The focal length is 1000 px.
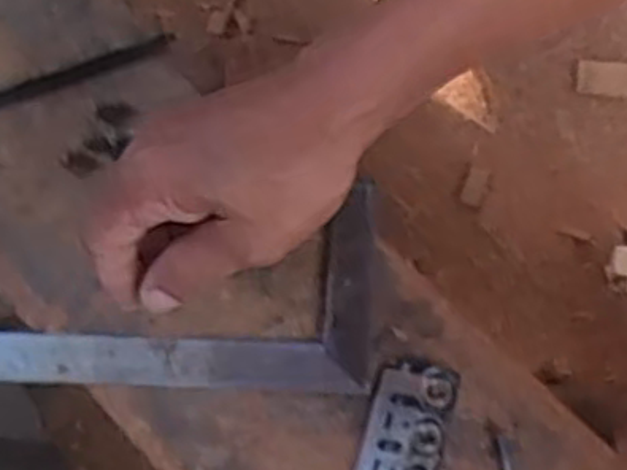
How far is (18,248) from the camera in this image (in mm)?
602

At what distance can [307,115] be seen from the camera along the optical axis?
410 mm

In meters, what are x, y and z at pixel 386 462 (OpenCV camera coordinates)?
(0.038, 0.120, 0.523)

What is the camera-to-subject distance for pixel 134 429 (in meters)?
0.557

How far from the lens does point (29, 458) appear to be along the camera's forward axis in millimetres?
994

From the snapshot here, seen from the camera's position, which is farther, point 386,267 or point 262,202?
point 386,267

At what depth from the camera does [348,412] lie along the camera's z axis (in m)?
0.546

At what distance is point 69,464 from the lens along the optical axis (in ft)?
3.404

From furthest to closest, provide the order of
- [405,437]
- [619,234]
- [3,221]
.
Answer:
[619,234], [3,221], [405,437]

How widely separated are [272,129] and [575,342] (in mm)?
880

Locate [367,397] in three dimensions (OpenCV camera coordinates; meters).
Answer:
(0.030, 0.089, 0.546)

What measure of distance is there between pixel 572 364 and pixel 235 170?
2.888 ft

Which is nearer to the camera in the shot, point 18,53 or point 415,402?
point 415,402

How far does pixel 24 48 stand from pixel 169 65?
0.335 feet

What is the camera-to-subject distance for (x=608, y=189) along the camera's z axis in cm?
126.9

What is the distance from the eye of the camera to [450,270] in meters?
1.251

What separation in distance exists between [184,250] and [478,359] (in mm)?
203

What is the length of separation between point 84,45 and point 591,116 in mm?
811

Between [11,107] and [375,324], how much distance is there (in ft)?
0.895

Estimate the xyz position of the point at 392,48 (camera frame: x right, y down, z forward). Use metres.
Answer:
(0.032, -0.076, 0.411)

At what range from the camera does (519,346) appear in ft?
4.004

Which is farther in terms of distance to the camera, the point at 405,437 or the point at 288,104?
the point at 405,437

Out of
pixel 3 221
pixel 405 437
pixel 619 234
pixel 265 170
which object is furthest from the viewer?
pixel 619 234
